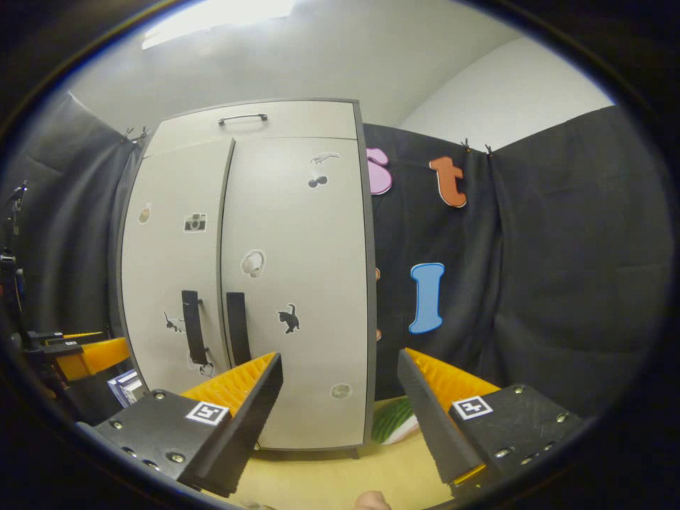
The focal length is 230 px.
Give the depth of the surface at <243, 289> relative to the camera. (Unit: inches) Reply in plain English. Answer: Relative to the camera, the surface at <243, 289> sits at a depth of 14.6 in.
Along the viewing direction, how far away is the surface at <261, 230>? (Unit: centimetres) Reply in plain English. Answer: The camera is separated from the surface at <261, 230> by 38.4 cm.
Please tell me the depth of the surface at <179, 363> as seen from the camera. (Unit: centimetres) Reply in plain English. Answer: Along the camera's viewing axis, the surface at <179, 363> is 30.0 cm out.
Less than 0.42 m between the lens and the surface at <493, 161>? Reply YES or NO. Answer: NO
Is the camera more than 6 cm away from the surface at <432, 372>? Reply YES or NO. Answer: YES
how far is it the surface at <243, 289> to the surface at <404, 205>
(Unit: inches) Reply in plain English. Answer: Measured in 3D, the distance from the surface at <243, 289> to the surface at <404, 205> is 26.1 in.
